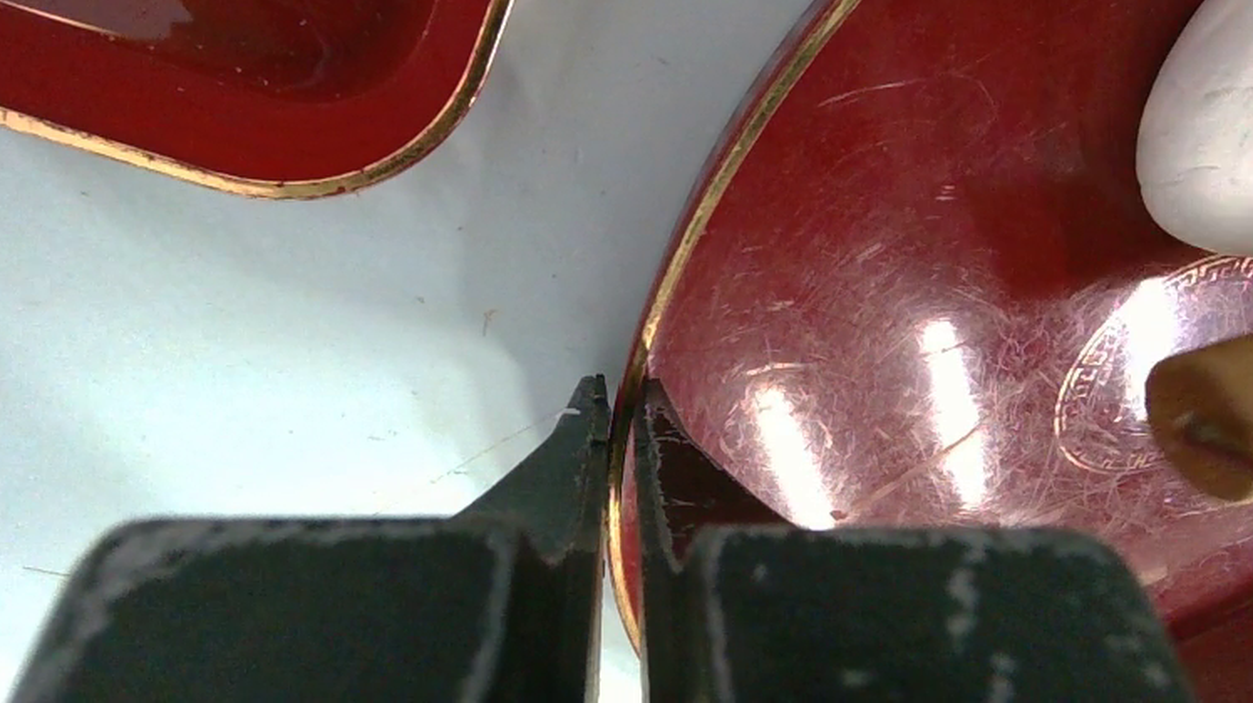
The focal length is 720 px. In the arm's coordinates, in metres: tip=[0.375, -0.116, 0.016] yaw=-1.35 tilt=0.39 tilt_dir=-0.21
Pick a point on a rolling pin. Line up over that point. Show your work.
Rolling pin: pixel (1242, 394)
Going straight down, the gripper lands at: (622, 383)
Offset right in the picture ≈ 0.110 m
Offset up in the picture ≈ 0.010 m
Picture right, in the arm's axes = (cos(yaw), sin(yaw)) = (cos(-1.35), sin(-1.35)) = (0.219, -0.976)
Picture up, in the arm's axes = (-sin(yaw), cos(yaw)) = (0.976, 0.219)
Move = offset right * picture right + offset up * picture up = 0.110 * (0.219, -0.976) + 0.010 * (0.976, 0.219) = (0.034, -0.105) m
Target = tip + move = (0.375, -0.116) + (0.034, -0.105) = (0.409, -0.221) m
Distance to move = sqrt(0.034^2 + (-0.105)^2) = 0.110 m
Lined up already (within 0.02 m)? 0.110 >= 0.02, so no
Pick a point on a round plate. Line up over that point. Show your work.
Round plate: pixel (932, 293)
Going straight down, the gripper lands at: (622, 383)
Offset right in the picture ≈ 0.068 m
Offset up in the picture ≈ 0.014 m
Picture right, in the arm's axes = (cos(yaw), sin(yaw)) = (cos(-1.35), sin(-1.35)) = (0.219, -0.976)
Picture up, in the arm's axes = (-sin(yaw), cos(yaw)) = (0.976, 0.219)
Move = offset right * picture right + offset up * picture up = 0.068 * (0.219, -0.976) + 0.014 * (0.976, 0.219) = (0.029, -0.063) m
Target = tip + move = (0.375, -0.116) + (0.029, -0.063) = (0.404, -0.179) m
Distance to move = sqrt(0.029^2 + (-0.063)^2) = 0.069 m
Lined up already (within 0.02 m)? 0.069 >= 0.02, so no
